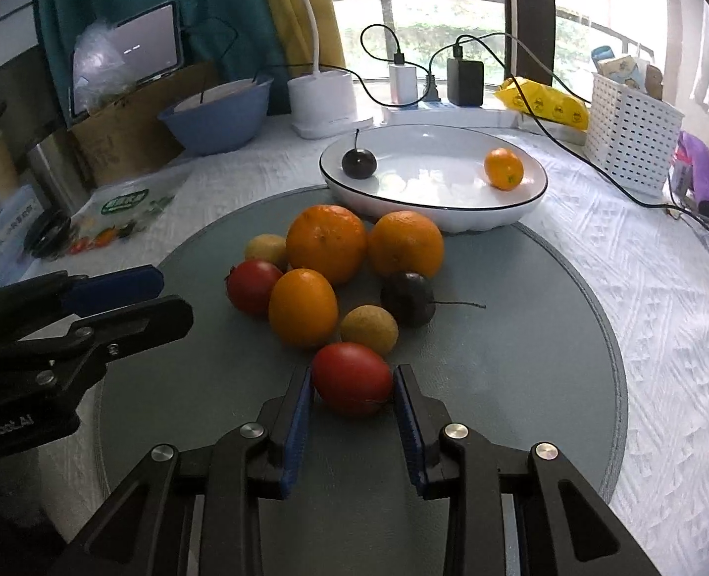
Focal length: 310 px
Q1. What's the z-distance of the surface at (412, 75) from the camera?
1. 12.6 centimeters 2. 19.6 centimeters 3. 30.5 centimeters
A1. 3

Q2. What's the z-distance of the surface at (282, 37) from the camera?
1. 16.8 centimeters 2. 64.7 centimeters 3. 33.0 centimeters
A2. 3

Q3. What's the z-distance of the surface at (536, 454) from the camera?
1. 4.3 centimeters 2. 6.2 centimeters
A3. 2

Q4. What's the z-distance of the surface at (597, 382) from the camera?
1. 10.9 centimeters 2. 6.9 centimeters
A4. 1

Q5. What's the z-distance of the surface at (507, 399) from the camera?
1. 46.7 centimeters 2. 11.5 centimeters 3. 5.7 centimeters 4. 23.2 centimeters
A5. 2

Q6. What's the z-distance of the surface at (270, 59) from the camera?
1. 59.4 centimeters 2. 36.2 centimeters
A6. 2

